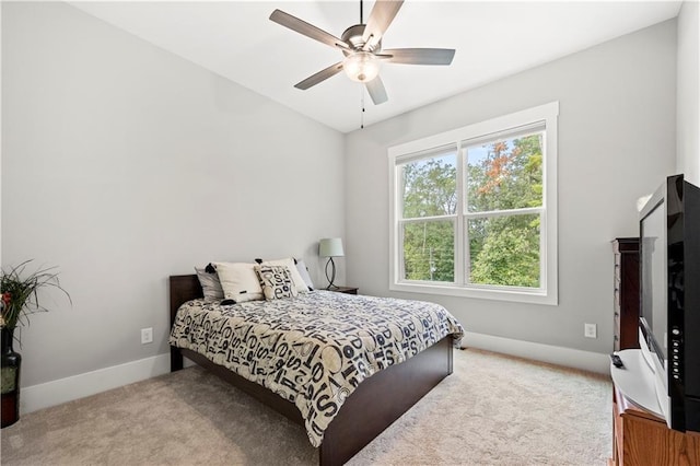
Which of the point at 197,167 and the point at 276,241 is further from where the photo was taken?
the point at 276,241

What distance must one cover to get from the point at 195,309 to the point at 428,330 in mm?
1847

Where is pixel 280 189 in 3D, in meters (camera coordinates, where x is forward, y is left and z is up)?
(3.79, 0.83, 0.52)

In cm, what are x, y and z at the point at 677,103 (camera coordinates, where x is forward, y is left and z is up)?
(237, -245, 97)

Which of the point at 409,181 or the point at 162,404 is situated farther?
the point at 409,181

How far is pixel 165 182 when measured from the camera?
2799 millimetres

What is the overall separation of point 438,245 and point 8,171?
12.4 ft

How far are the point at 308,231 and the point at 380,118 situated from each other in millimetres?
1761

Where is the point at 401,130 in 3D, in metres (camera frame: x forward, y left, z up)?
(4.06, -0.67, 1.31)

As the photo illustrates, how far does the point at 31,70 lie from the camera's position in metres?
2.17

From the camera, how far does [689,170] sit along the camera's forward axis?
203 centimetres

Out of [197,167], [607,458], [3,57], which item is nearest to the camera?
[607,458]

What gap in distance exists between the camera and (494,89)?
3.30 metres

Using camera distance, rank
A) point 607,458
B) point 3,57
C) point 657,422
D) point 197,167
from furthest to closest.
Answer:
point 197,167 > point 3,57 > point 607,458 > point 657,422

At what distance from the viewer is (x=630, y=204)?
2.58m

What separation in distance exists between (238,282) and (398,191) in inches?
91.8

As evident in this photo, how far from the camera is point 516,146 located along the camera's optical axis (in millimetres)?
3230

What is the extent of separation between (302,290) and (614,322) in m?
2.68

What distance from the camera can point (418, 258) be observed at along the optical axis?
4004 millimetres

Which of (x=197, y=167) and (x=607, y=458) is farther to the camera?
(x=197, y=167)

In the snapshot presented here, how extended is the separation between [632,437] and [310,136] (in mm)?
4004

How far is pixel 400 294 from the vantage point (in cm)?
405

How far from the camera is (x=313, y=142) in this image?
4242 mm
